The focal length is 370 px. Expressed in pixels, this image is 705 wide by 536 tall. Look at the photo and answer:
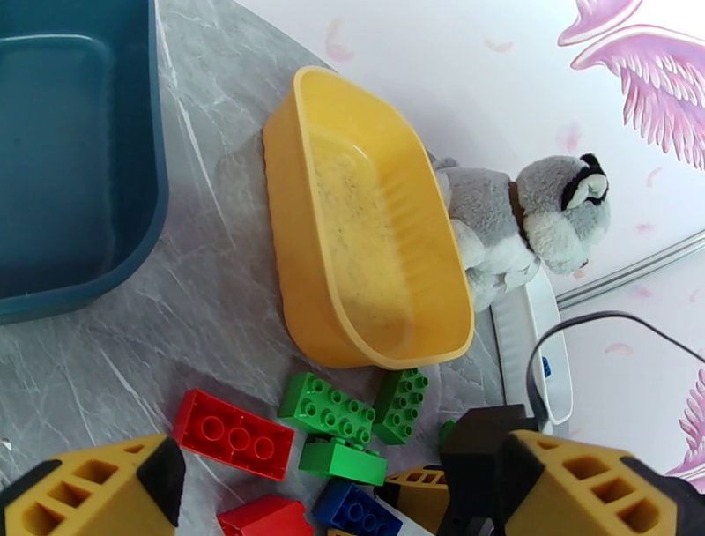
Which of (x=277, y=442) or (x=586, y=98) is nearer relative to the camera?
(x=277, y=442)

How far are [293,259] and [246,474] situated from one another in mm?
135

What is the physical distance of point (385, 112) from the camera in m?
0.337

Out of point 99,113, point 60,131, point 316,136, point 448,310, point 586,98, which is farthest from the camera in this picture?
point 586,98

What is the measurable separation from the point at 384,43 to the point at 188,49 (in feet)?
0.794

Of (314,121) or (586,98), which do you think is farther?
(586,98)

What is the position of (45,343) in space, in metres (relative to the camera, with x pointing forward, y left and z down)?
(0.135, 0.150, 0.034)

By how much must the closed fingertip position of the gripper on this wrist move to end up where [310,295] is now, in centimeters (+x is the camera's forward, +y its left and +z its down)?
(12.2, 2.1, -3.7)

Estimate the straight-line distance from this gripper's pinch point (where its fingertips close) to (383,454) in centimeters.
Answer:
19.8

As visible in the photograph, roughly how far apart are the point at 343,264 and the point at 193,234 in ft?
0.413

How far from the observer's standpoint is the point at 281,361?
235 millimetres

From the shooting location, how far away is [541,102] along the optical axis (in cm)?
41.7

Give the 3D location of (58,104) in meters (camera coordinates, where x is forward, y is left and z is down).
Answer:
(0.165, 0.190, -0.115)

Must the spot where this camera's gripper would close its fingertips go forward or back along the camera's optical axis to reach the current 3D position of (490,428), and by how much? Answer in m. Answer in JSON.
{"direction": "forward", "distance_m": 0.054}

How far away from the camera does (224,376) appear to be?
204 millimetres

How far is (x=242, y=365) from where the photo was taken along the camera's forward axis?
0.703 ft

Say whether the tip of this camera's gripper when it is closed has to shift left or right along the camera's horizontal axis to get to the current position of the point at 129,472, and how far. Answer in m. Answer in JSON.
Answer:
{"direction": "left", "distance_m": 0.051}

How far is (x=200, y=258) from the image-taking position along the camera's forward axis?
21.8 centimetres

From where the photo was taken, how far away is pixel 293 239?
9.05 inches

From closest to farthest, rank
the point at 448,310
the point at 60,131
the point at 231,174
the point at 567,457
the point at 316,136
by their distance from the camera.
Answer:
the point at 567,457 < the point at 60,131 < the point at 231,174 < the point at 448,310 < the point at 316,136

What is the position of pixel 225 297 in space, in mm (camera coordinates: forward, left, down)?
(222, 73, 13)

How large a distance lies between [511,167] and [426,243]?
1.006 ft

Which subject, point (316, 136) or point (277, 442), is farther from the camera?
point (316, 136)

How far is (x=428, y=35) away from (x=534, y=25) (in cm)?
14.1

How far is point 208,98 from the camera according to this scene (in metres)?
0.264

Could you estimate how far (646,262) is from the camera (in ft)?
2.092

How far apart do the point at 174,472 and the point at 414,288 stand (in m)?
0.281
